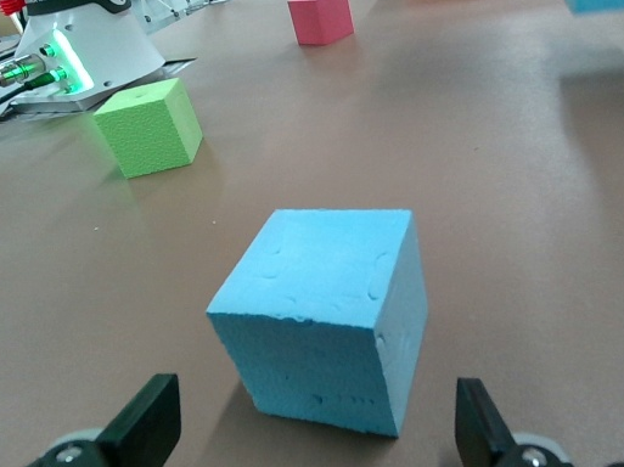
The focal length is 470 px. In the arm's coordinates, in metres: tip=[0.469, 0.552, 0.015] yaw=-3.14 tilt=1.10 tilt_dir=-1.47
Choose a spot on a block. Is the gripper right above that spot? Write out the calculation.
Block: at (319, 311)
Going straight down, the gripper lands at: (322, 387)
Offset right in the picture ~ 0.006 m
Offset up in the picture ~ 0.004 m
Picture right, in the arm's axes = (cos(yaw), sin(yaw)) = (cos(-3.14), sin(-3.14)) = (-1.000, -0.002)
Picture up, in the arm's axes = (-sin(yaw), cos(yaw)) = (0.002, -1.000)
Move = offset right * picture right + offset up * picture up = 0.006 * (-1.000, -0.002) + 0.004 * (0.002, -1.000) = (-0.006, -0.004) m
New position = tip + move = (0.469, 0.552) + (-0.006, -0.004) = (0.463, 0.548) m
Length of the move = sqrt((-0.006)**2 + (-0.004)**2) = 0.007 m
Lined up (within 0.02 m)? 0.007 < 0.02, so yes
